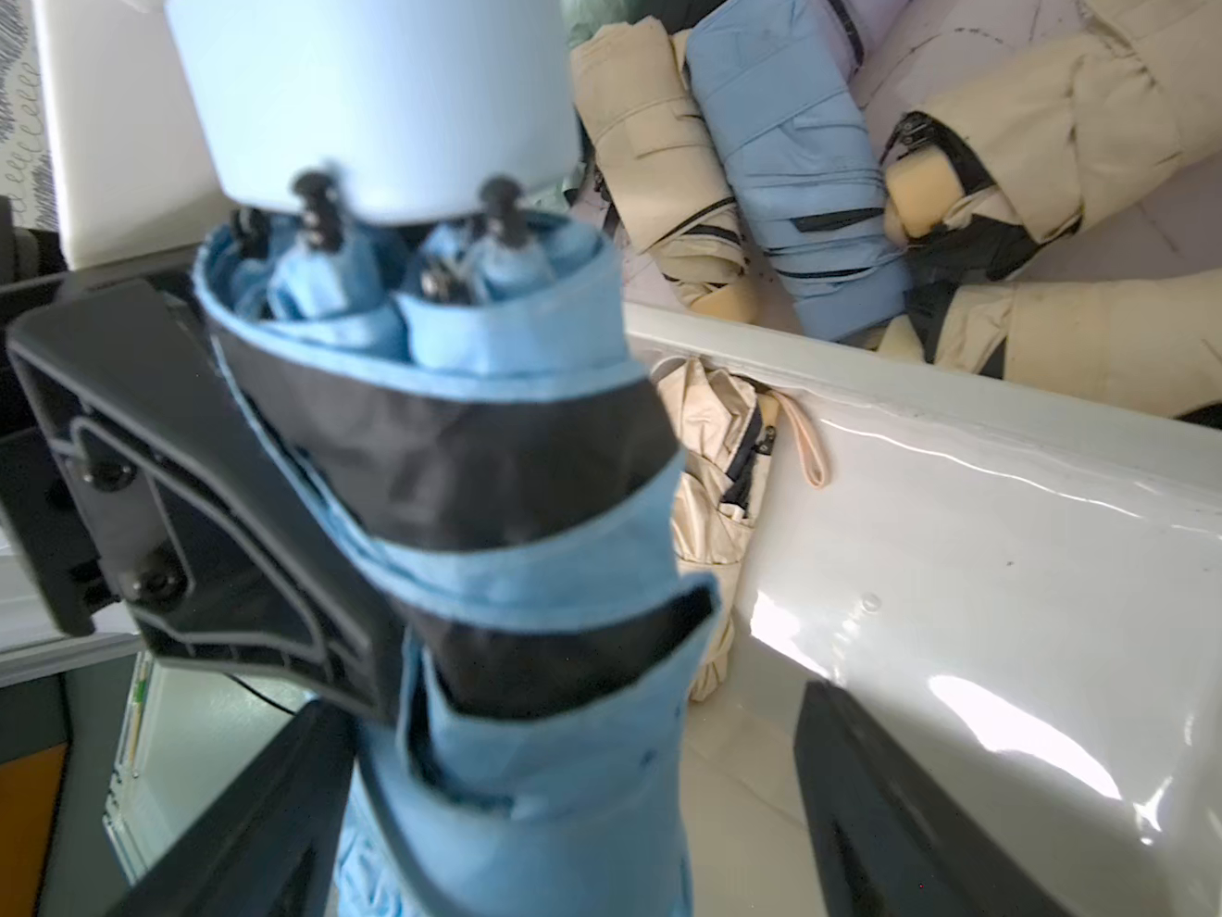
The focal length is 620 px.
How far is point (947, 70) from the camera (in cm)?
30.7
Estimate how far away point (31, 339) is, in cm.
9.6
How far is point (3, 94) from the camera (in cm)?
54.7
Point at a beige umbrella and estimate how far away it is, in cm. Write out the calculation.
Location: (661, 172)
Endpoints: (612, 198), (716, 159)
Size in the image = sqrt((716 - 612)^2 + (198 - 159)^2) = 111 px
Physical size ≈ 5.5 cm
Distance from the camera = focal length * physical size / size in the image = 620 * 5.5 / 111 = 30.7 cm
